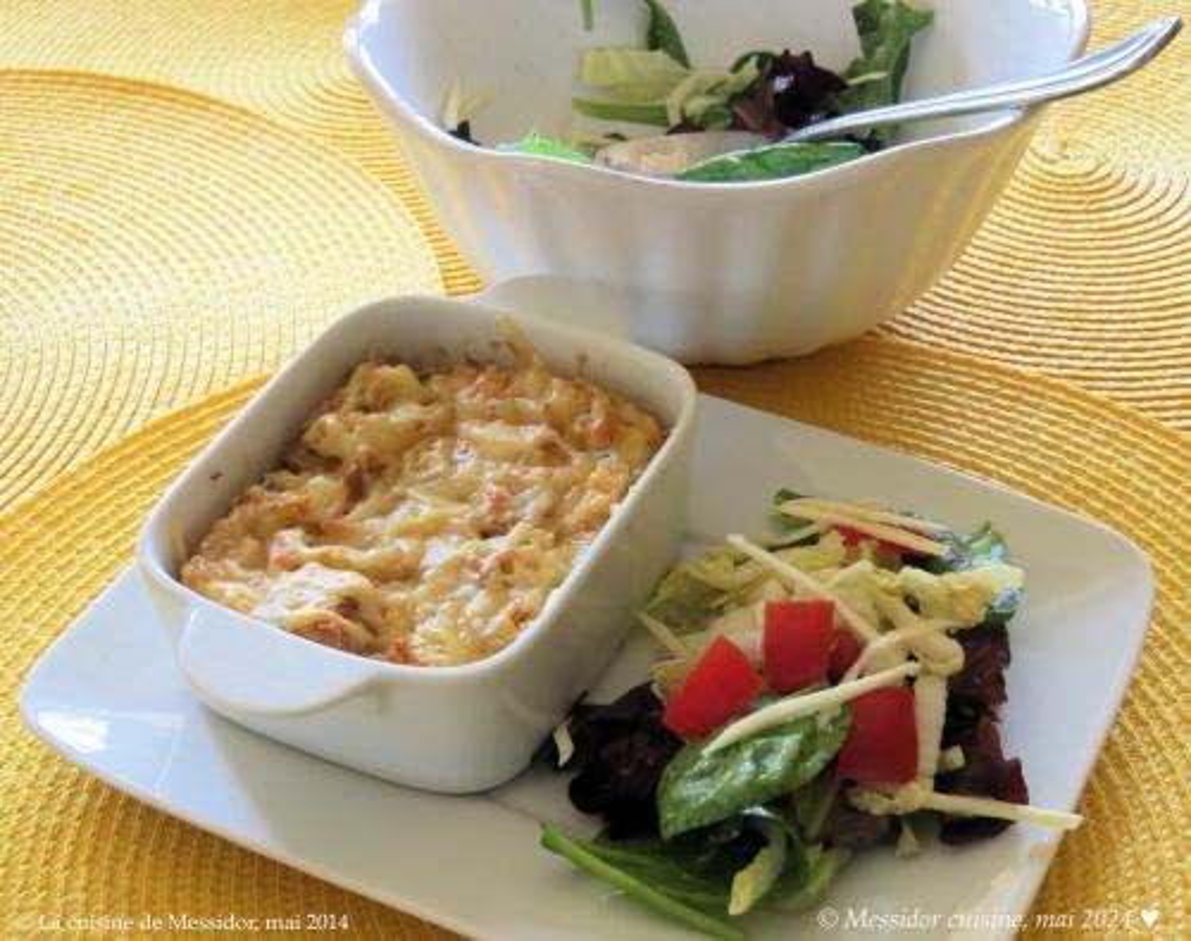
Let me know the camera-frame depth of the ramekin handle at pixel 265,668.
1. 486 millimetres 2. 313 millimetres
1. 486 millimetres
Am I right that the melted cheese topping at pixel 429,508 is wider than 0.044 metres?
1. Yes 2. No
1. Yes
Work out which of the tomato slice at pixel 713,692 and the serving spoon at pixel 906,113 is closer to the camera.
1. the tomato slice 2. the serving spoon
1. the tomato slice
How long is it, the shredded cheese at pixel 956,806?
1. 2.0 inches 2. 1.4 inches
1. 2.0 inches
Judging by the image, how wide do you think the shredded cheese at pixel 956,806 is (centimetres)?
0.4 centimetres.
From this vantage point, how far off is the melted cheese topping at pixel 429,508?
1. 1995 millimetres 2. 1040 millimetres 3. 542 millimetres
3. 542 millimetres
